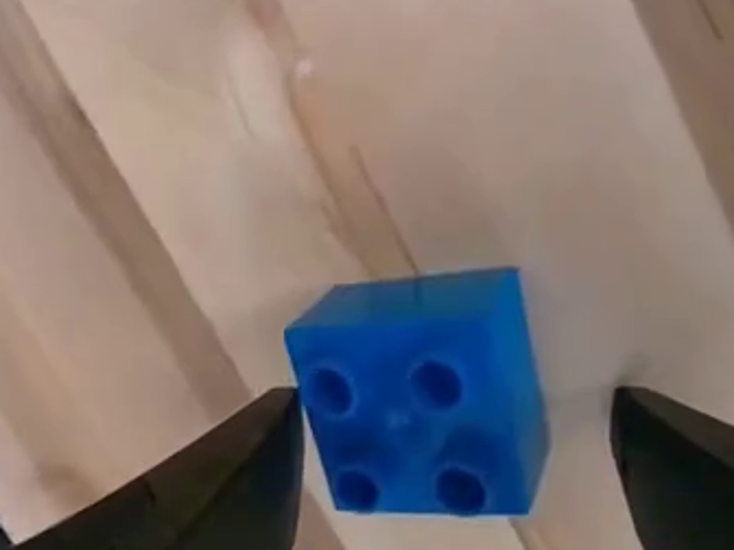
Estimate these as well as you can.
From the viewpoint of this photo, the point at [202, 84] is 12.1 centimeters away.
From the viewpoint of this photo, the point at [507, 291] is 10.3 centimeters away.
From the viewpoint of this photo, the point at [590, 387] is 11.2 centimeters away.
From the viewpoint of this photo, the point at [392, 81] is 10.8 centimeters away.
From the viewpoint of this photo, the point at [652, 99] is 9.5 centimeters away.
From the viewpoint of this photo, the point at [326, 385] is 10.1 centimeters away.
